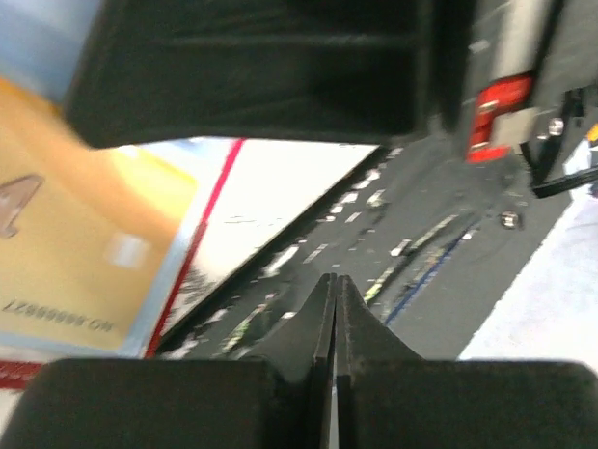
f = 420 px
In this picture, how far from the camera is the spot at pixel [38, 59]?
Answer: 0.10 m.
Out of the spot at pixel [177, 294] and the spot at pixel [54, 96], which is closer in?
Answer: The spot at pixel [54, 96].
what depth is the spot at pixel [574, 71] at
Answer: 0.06 m.
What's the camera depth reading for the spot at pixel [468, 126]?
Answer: 0.07 m.
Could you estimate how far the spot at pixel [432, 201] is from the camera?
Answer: 0.19 m.
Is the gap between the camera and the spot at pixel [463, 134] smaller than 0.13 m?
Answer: Yes.
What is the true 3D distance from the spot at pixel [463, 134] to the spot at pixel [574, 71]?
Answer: 0.02 m.
